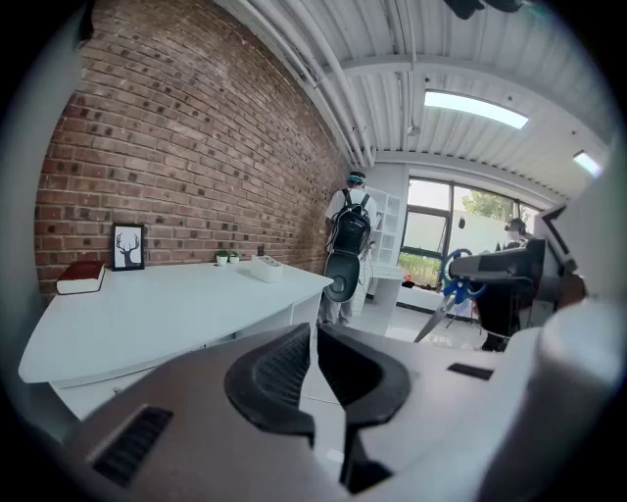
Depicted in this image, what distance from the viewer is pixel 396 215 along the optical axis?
2411 mm

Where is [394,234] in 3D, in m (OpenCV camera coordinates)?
(1.425, -0.277, 2.412)

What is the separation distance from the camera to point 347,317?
1700mm

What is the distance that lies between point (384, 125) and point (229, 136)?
2456 mm

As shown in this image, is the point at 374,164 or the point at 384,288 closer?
the point at 384,288

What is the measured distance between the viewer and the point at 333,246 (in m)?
1.356

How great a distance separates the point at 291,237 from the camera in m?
1.534

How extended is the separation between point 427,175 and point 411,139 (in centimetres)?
91.1

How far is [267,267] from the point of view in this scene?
0.678 m

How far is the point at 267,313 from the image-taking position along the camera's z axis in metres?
0.450

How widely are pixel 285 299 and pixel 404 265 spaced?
3.108 metres

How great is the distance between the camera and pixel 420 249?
275.0 cm

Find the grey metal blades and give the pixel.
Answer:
(434, 320)

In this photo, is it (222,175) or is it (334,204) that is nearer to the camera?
(222,175)

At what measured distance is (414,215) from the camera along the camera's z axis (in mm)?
2812

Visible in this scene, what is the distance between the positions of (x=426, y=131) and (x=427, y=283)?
2908mm

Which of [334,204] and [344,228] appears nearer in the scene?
[344,228]

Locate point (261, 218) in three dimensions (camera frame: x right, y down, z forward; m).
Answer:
(-0.414, -0.257, 1.125)
